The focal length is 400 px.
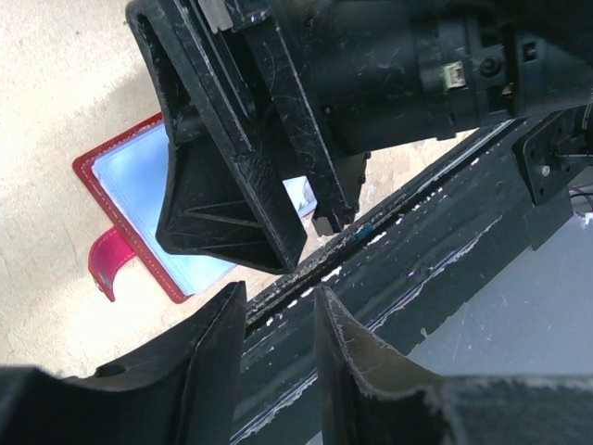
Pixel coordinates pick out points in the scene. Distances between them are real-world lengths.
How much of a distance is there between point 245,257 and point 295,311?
0.14 meters

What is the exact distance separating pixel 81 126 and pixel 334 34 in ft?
0.51

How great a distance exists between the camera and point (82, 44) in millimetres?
205

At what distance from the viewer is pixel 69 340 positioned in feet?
0.76

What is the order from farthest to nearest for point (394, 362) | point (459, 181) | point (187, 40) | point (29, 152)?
point (459, 181), point (29, 152), point (187, 40), point (394, 362)

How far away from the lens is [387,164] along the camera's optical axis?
0.995 ft

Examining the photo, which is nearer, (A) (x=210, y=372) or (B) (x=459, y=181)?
(A) (x=210, y=372)

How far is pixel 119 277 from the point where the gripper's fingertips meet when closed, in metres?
0.13

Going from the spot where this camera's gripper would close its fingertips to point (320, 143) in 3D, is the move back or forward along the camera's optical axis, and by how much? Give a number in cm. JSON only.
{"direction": "back", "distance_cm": 2.3}

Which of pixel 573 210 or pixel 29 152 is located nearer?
pixel 29 152

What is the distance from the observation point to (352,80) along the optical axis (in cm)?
12.1

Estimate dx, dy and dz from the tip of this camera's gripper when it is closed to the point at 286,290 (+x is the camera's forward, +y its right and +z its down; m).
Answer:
(0.140, -0.001, 0.024)

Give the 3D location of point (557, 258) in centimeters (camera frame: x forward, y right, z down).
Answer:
(40.8, 27.2, 3.7)

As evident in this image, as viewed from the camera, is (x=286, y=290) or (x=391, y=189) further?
(x=391, y=189)

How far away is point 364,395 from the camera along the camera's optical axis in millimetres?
50

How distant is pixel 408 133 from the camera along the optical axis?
0.428 ft

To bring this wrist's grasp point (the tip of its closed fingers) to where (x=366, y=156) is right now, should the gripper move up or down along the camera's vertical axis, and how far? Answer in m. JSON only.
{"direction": "up", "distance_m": 0.054}

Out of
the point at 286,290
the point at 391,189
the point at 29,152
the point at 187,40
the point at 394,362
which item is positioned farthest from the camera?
the point at 391,189

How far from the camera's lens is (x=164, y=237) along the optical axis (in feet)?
0.61

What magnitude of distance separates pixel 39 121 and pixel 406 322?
0.960 feet

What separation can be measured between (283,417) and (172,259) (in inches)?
6.09

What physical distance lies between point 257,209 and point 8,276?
0.16 m

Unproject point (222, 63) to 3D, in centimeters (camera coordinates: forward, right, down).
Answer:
(11.2, -2.1, -4.5)

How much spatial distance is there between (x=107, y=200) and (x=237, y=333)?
135 millimetres

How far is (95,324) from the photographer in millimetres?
236

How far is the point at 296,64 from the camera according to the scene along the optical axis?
11.5 centimetres

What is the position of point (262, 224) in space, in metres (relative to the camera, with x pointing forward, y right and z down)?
(0.139, -0.012, 0.001)
